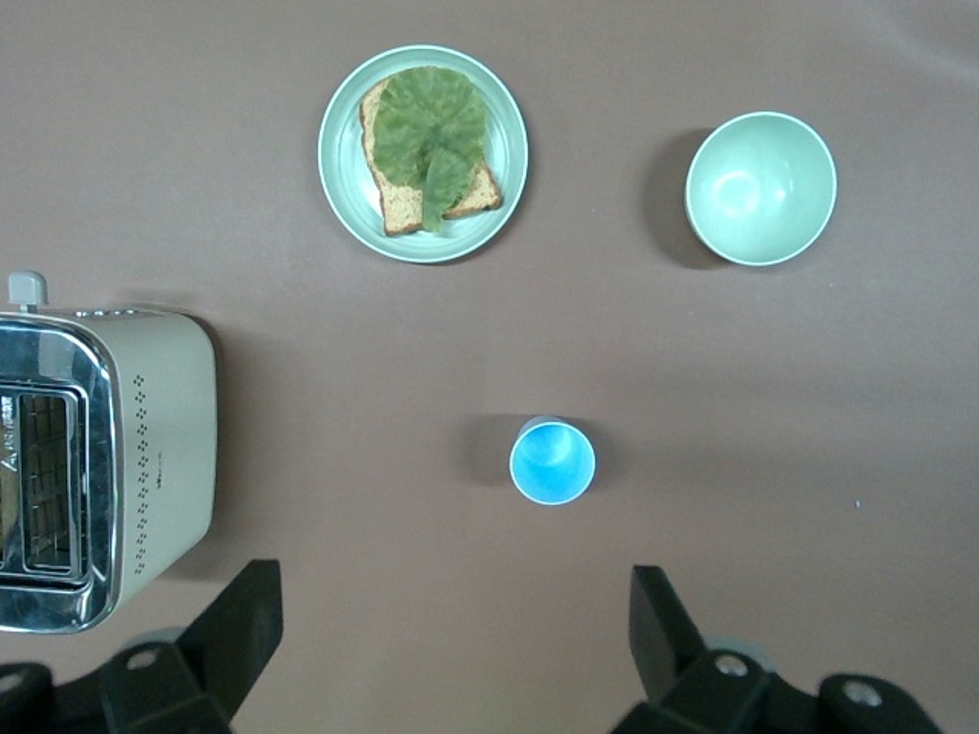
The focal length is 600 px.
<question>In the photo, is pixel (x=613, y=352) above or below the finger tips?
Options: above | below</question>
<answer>above</answer>
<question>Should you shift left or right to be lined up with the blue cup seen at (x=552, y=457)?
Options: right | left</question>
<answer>right</answer>
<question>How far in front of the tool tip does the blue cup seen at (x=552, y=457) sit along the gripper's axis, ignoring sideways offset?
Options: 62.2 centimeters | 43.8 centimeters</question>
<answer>43.8 centimeters</answer>
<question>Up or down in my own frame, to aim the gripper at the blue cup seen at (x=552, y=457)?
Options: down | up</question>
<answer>down</answer>
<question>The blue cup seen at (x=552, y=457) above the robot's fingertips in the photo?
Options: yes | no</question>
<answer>yes</answer>
